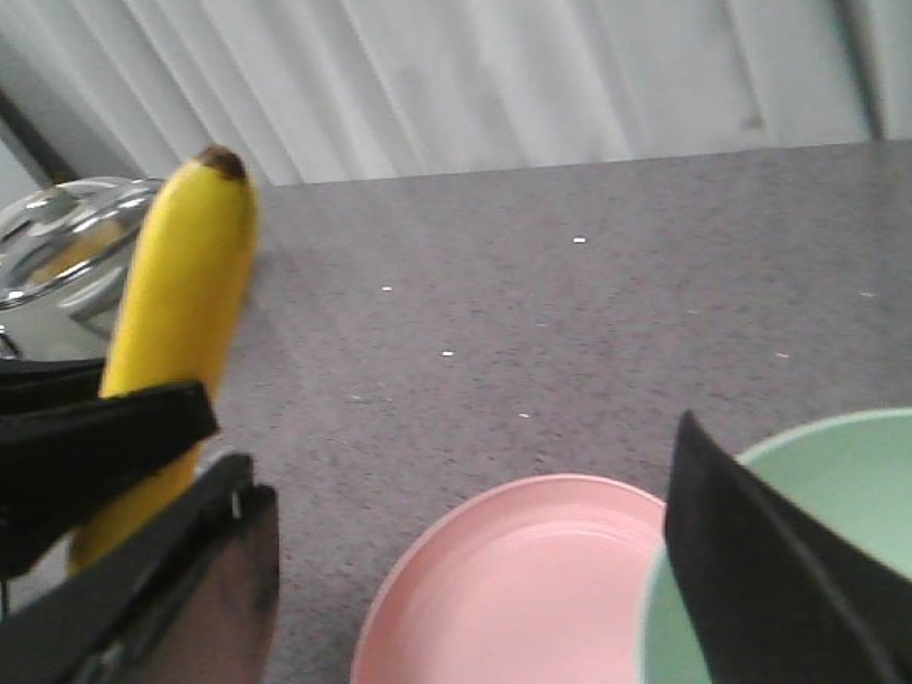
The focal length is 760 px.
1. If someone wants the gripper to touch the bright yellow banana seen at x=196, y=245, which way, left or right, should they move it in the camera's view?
left
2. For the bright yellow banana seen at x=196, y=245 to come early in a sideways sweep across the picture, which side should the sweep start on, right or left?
left
